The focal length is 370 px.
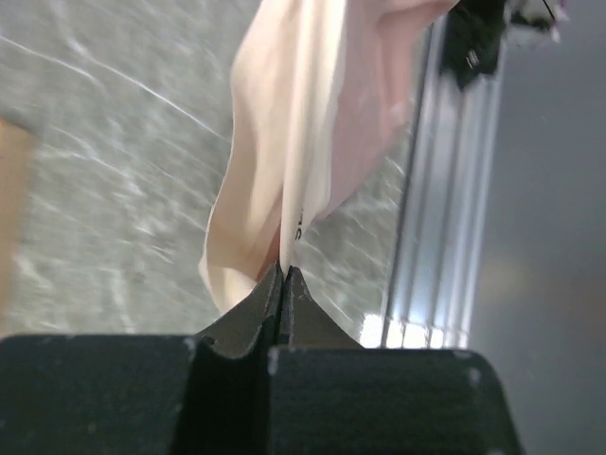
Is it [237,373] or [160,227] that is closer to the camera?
[237,373]

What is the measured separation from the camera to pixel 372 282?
0.42 metres

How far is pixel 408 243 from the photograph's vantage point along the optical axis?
0.43 meters

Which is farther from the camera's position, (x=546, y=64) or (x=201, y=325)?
(x=546, y=64)

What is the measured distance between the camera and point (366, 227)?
16.99 inches

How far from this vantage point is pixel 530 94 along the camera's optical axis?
449mm

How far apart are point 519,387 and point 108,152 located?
54.9cm

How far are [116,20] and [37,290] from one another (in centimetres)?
35.0

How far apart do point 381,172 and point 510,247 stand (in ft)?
0.57

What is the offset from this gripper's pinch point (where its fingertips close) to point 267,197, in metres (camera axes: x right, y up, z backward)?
(-0.012, 0.035, -0.047)

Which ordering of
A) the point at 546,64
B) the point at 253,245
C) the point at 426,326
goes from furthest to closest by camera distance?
the point at 546,64, the point at 426,326, the point at 253,245

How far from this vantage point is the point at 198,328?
0.42m

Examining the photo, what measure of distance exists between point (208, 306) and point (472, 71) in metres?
0.42

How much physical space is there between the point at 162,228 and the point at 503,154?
41.4cm

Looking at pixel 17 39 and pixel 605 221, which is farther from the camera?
pixel 17 39

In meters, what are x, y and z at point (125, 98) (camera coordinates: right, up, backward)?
(-0.219, 0.164, -0.457)

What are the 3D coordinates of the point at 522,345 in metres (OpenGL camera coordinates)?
(0.248, -0.130, -0.412)

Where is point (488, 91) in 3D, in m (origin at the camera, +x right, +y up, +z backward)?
(0.228, 0.169, -0.450)

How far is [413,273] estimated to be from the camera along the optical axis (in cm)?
42.3

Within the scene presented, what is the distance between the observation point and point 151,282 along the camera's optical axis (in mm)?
427

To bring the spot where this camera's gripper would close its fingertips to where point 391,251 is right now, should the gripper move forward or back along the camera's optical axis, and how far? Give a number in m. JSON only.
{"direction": "forward", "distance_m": 0.278}

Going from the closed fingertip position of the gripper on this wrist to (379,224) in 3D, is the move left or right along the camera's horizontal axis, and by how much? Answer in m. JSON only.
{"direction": "right", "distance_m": 0.096}

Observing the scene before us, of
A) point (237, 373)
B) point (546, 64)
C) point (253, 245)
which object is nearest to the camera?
point (237, 373)

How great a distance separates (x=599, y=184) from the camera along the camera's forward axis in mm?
434

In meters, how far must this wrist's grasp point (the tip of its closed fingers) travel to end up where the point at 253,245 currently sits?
0.06

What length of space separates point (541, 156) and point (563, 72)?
0.373 feet

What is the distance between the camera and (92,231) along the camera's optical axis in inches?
17.16
